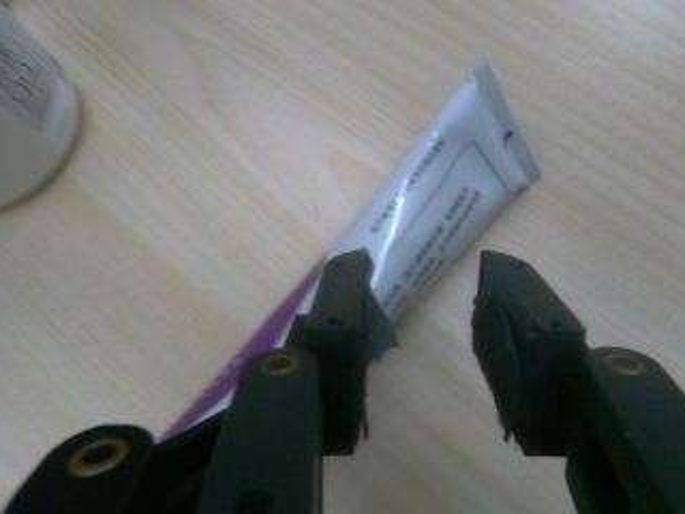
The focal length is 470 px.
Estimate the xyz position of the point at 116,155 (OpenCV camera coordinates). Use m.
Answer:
(-0.082, -0.037, 0.177)

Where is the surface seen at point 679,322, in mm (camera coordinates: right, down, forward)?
(106, 21, 137)

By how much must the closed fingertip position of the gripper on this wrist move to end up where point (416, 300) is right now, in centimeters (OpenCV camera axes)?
(0.6, 0.8, 3.8)

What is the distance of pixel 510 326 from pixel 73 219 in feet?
0.516

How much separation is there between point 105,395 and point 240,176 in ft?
0.276

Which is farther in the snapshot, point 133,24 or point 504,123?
point 133,24

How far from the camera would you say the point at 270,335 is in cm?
14.8

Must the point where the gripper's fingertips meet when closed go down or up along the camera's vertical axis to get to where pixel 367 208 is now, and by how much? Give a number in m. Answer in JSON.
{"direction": "up", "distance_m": 0.022}

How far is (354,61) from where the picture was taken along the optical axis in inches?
6.88

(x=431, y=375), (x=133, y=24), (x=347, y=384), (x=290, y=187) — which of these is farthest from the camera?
(x=133, y=24)

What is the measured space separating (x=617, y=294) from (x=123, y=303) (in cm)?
16.3

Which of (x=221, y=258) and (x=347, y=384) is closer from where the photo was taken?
(x=347, y=384)

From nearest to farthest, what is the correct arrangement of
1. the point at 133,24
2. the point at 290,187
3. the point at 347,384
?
the point at 347,384 < the point at 290,187 < the point at 133,24

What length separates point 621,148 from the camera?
0.153m

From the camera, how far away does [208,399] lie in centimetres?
14.9

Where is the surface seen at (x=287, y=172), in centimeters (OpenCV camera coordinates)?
(-1.9, -3.0, 16.7)

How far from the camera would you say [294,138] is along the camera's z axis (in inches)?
6.68

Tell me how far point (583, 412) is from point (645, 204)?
0.111 metres

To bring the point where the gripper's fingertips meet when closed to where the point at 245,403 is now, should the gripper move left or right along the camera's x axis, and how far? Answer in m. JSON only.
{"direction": "left", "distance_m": 0.031}

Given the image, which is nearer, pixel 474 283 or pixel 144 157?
pixel 474 283

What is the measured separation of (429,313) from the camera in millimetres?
148

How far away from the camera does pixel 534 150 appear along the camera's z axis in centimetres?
15.7

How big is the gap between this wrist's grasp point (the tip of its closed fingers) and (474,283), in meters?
0.045

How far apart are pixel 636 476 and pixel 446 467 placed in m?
0.094

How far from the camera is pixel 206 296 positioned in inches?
6.27

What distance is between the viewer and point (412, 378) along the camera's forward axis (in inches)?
5.67

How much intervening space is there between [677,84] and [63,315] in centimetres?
22.9
